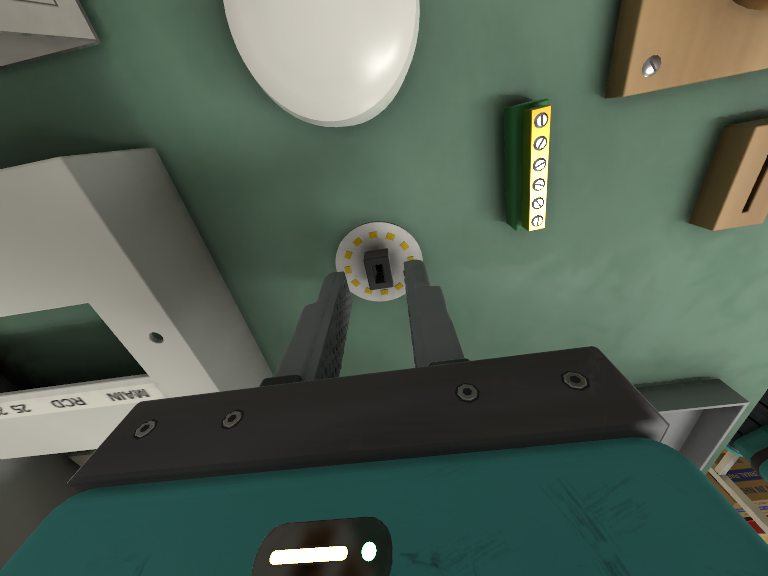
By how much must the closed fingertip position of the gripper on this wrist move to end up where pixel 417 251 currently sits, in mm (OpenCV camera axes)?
(23, -18, 13)

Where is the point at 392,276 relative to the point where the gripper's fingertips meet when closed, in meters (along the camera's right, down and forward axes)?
(0.009, -0.004, 0.014)

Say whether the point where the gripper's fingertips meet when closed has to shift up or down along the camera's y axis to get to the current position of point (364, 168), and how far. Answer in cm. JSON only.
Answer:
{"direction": "up", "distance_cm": 5.8}

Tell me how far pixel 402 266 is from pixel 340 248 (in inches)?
1.50

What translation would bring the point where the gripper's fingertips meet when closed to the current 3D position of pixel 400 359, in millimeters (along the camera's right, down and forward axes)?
(16, 56, 58)

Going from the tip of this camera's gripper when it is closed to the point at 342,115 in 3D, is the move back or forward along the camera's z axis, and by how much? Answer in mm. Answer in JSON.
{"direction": "back", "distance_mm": 57}

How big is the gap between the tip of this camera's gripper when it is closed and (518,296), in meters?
0.096

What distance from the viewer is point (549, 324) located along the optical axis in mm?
194

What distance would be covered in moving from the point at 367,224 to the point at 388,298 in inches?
1.96

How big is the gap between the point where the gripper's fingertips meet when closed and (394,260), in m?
0.023

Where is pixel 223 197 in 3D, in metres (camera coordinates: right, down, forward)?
(-0.086, -0.048, 0.152)

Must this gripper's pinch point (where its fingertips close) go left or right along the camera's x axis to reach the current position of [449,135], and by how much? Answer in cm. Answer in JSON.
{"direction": "right", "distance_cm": 3.5}

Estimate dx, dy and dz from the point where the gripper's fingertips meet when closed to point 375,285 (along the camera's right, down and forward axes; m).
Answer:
(-0.001, 0.002, 0.011)

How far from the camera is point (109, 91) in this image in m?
0.129

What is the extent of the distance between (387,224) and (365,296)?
0.049 metres

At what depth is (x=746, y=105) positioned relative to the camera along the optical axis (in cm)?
13.1

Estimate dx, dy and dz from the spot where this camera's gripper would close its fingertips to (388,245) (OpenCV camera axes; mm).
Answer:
(6, -21, 11)

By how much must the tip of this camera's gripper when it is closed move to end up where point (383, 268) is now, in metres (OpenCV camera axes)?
(0.003, -0.008, 0.005)

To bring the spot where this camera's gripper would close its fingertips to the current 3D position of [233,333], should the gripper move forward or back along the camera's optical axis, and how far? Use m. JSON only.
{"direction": "forward", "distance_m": 0.026}

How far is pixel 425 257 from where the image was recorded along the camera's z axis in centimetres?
17.0
